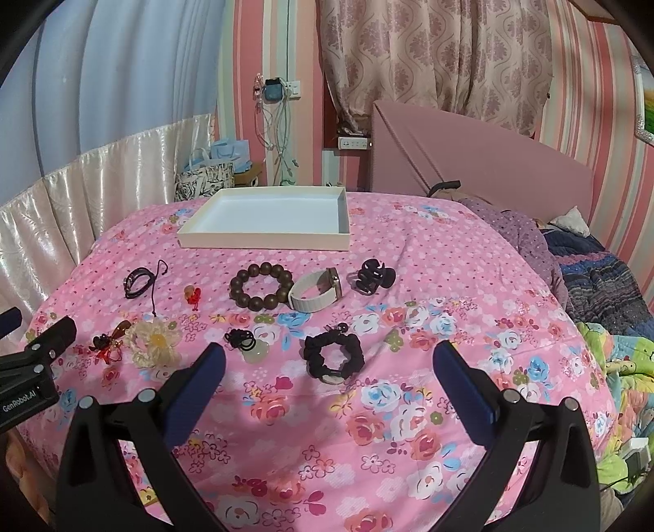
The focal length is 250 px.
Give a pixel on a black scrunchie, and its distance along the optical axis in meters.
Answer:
(333,356), 0.268 meters

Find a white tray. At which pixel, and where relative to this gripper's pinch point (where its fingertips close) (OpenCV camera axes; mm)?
[262,240], offset (-115, -86, 299)

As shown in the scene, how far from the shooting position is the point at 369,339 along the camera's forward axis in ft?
0.953

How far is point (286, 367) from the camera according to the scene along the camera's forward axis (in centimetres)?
25.3

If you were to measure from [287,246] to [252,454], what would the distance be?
33.4cm

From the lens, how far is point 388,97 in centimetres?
99.7

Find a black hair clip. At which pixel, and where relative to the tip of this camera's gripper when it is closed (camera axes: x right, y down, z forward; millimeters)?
[370,278], offset (57, -23, 212)

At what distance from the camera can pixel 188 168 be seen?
92.3cm

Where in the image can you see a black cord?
(139,282)

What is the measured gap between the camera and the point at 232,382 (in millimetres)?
232

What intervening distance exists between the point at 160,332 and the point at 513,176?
5.544ft

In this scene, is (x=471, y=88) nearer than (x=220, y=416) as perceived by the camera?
No

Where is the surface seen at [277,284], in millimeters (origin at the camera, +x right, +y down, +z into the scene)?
(-74, 24, 367)

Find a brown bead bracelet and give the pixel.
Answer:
(262, 291)

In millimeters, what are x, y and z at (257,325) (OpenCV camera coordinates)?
(-88, 71, 302)

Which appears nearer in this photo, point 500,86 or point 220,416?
point 220,416

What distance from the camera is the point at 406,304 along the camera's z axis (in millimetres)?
334

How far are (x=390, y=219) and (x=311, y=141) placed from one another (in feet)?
2.786

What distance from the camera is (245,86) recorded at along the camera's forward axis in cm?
95.0

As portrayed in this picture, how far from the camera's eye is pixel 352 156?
47.55 inches

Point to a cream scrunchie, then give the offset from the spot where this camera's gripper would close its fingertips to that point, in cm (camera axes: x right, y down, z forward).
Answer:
[153,344], offset (-20.3, 5.1, 10.3)

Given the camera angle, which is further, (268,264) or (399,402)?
(268,264)

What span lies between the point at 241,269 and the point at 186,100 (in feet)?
2.804
